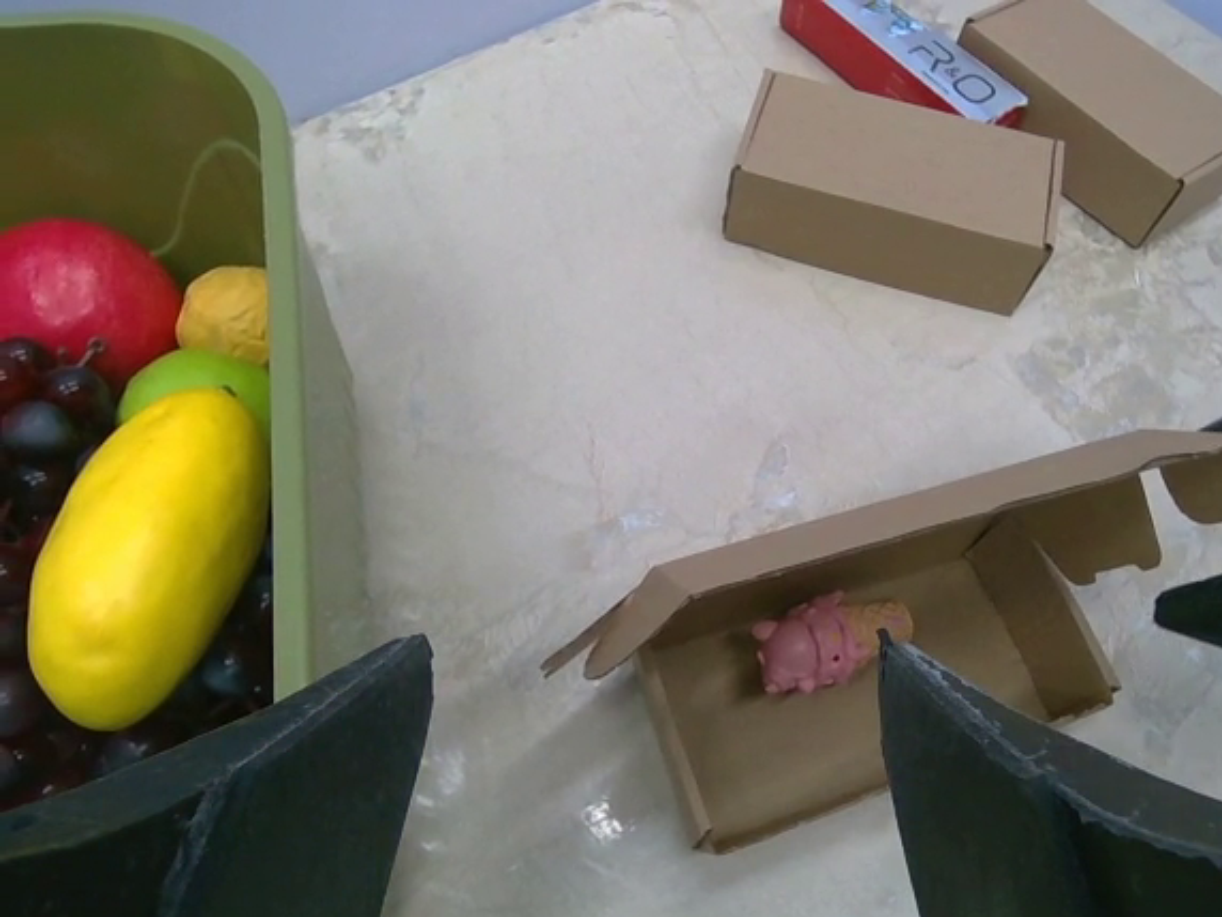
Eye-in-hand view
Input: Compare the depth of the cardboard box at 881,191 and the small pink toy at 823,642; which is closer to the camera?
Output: The small pink toy.
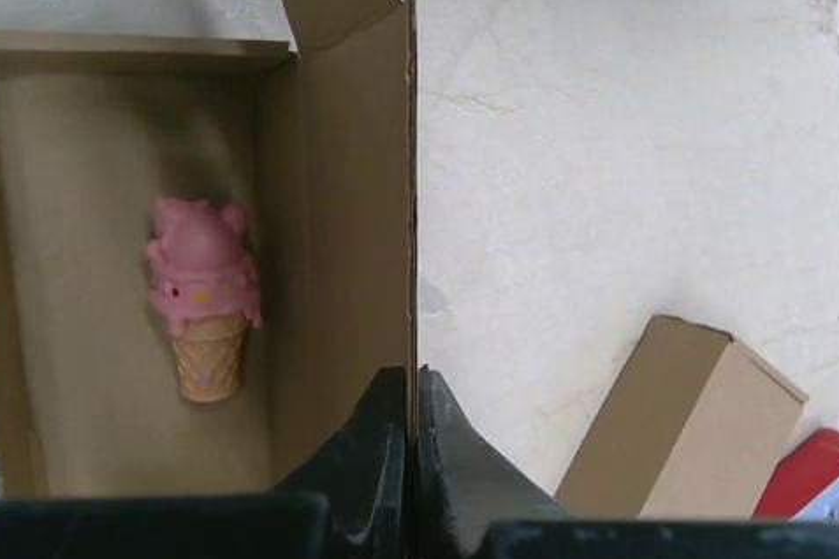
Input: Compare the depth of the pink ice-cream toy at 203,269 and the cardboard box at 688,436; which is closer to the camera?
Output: The pink ice-cream toy.
